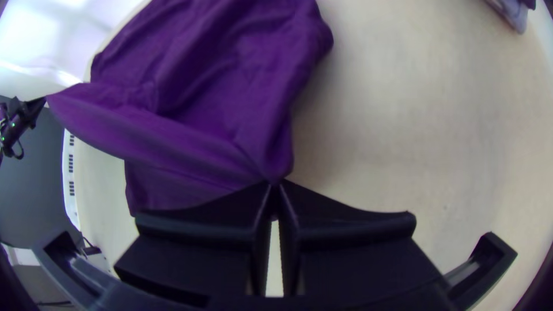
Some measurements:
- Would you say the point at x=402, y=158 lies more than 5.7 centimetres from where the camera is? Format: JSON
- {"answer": true}
